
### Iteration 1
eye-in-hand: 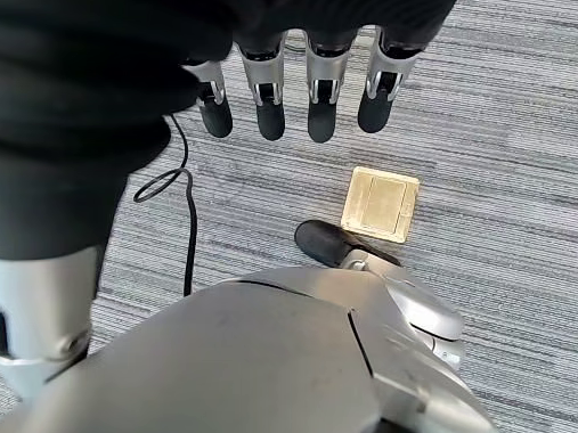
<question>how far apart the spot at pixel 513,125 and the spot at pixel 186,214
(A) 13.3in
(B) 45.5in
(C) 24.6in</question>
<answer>(C)</answer>
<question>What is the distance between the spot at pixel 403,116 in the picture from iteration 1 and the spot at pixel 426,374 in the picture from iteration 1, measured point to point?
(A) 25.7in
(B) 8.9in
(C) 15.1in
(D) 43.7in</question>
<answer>(A)</answer>
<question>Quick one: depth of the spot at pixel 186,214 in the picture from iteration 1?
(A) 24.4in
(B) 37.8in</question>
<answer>(A)</answer>

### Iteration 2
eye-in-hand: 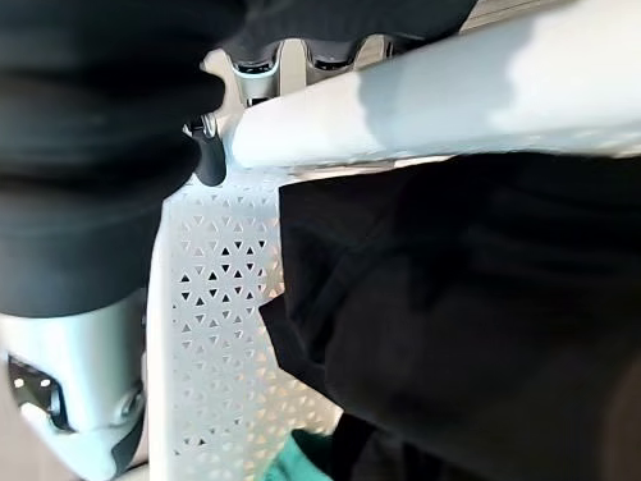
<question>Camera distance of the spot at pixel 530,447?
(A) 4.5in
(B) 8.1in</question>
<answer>(A)</answer>
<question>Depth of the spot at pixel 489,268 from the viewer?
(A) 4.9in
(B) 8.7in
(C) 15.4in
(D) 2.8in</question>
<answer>(A)</answer>
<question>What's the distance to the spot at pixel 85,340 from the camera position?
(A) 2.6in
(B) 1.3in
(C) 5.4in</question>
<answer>(A)</answer>

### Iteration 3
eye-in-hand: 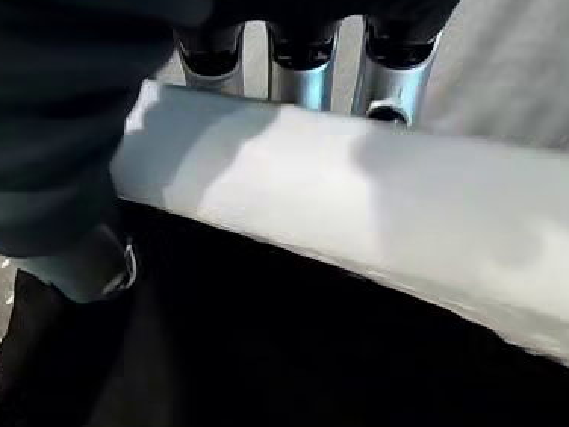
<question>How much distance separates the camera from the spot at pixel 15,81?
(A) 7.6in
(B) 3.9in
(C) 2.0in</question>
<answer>(C)</answer>
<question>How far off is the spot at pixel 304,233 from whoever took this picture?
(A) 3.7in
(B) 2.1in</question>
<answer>(A)</answer>
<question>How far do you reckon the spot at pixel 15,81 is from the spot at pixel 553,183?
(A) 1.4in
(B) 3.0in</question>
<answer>(B)</answer>
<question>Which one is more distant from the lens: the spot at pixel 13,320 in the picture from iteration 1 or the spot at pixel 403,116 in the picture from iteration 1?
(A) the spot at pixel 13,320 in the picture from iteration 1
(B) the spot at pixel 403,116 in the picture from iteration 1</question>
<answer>(B)</answer>
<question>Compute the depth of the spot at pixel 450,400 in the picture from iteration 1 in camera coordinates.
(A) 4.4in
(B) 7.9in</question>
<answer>(A)</answer>
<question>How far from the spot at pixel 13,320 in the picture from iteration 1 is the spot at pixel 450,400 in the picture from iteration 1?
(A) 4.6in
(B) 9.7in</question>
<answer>(A)</answer>
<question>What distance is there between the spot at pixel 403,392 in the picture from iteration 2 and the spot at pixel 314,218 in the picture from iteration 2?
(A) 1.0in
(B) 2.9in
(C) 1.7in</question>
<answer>(B)</answer>
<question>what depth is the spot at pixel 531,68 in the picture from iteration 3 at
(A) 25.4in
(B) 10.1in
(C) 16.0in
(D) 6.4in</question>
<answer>(A)</answer>
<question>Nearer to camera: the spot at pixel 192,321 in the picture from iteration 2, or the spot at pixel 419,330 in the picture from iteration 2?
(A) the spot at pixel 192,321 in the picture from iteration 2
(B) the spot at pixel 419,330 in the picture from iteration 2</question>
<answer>(B)</answer>
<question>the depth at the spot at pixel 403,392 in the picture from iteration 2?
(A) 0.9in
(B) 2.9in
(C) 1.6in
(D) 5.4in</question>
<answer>(D)</answer>
